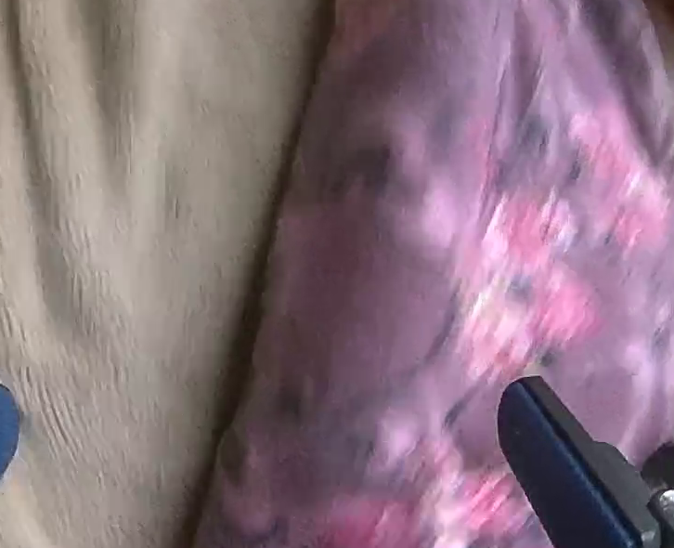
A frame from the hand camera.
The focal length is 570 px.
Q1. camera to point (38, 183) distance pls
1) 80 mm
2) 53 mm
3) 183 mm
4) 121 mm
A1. 4

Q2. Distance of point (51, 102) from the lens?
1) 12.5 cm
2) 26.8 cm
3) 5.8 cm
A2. 1

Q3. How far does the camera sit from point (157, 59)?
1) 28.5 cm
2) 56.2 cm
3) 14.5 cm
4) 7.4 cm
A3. 3

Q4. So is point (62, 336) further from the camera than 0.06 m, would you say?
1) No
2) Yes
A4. 2

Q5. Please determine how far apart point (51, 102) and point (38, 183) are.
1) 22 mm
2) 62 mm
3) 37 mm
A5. 1

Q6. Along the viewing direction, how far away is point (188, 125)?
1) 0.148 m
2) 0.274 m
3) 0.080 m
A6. 1

